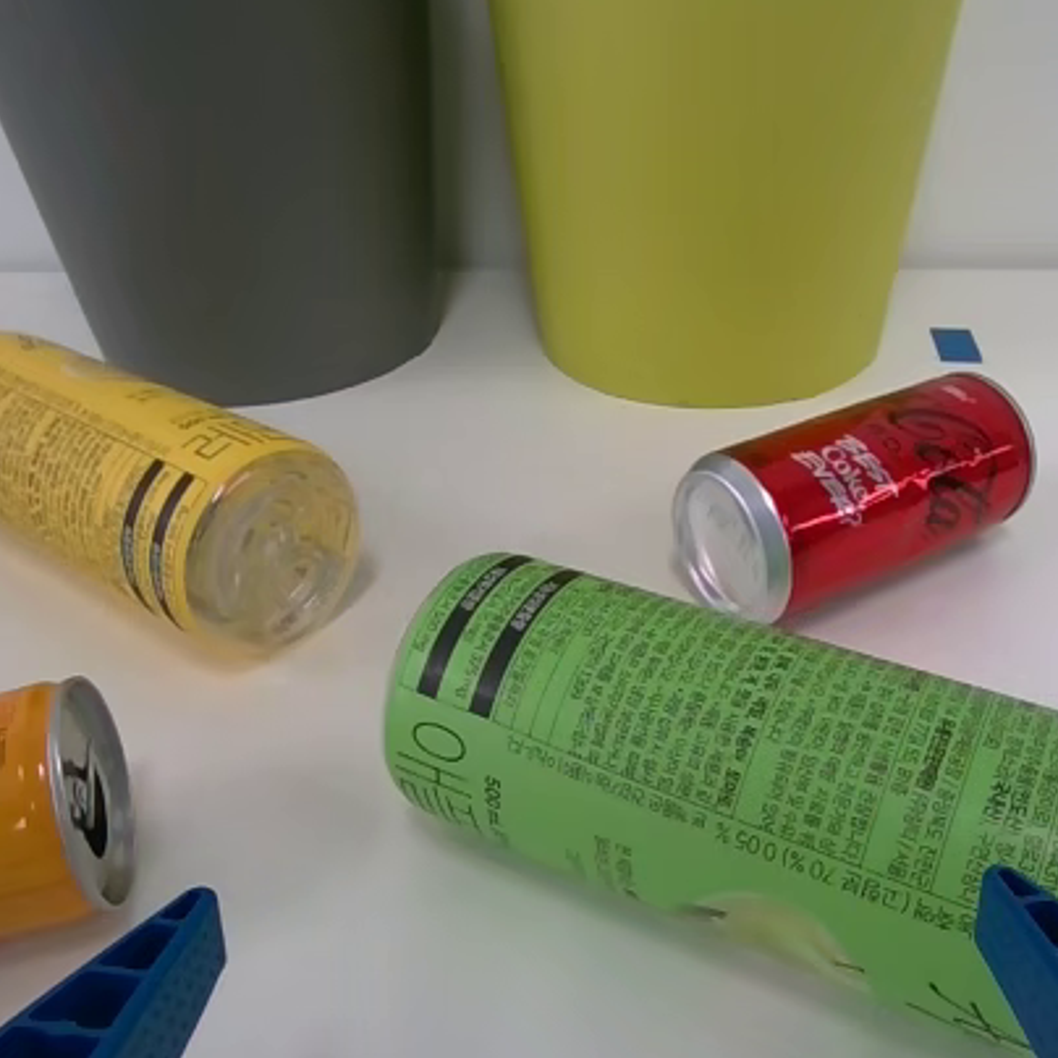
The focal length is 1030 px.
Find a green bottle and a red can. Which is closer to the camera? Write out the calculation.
Green bottle: pixel (789, 779), depth ≈ 18.3 cm
Red can: pixel (855, 493), depth ≈ 28.7 cm
Comparison: 18.3 < 28.7
Closer: green bottle
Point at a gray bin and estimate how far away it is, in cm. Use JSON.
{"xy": [226, 58], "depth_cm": 35.0}
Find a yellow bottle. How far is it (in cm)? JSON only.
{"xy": [145, 514], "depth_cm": 27.0}
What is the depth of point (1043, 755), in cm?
17.6
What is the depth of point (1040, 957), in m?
0.121
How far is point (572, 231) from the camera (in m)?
0.401
